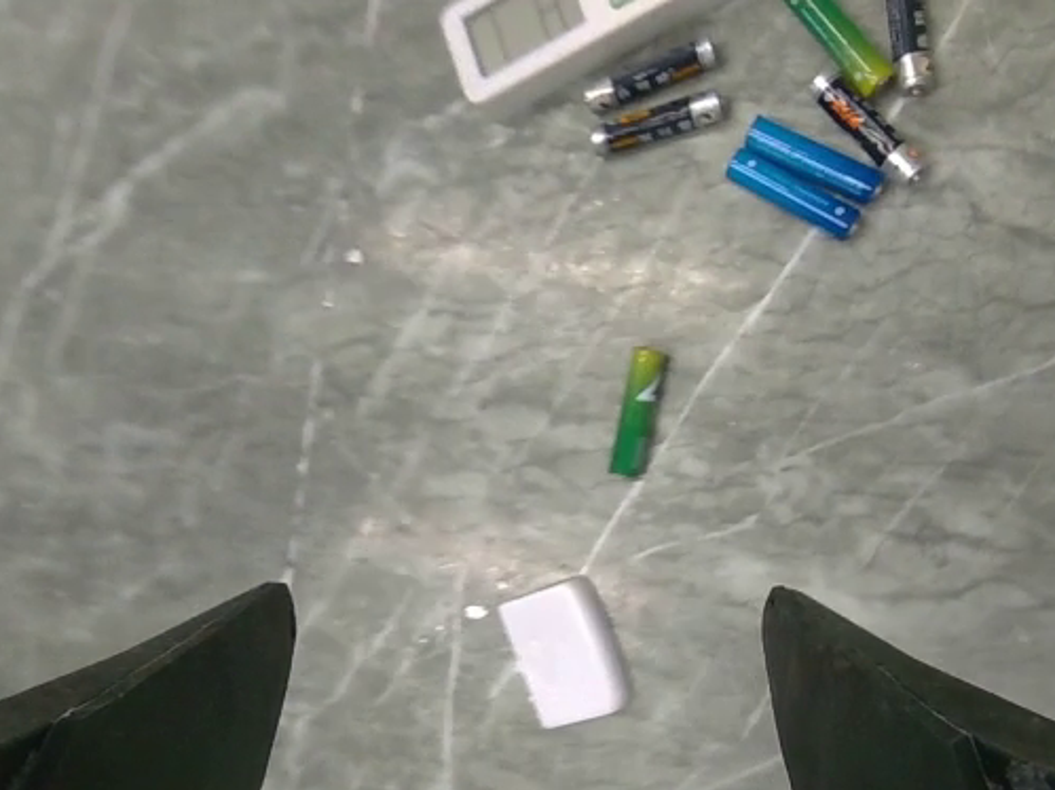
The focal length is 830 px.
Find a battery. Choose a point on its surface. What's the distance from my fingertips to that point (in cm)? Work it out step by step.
Where the fingertips would meet: pixel (522, 606), depth ~ 14.9 cm
Battery: pixel (690, 62), depth ~ 26.1 cm
Ahead = object depth - fingertip depth = 26.1 - 14.9 = 11.2 cm
Right of the fingertips ~ 4.9 cm
Down from the fingertips ~ -15.8 cm
Distance = sqrt(ahead**2 + right**2 + down**2) = sqrt(11.2**2 + 4.9**2 + (-15.8)**2) = 20.0 cm
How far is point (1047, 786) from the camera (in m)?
0.063
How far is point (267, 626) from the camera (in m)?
0.137
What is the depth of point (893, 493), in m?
0.260
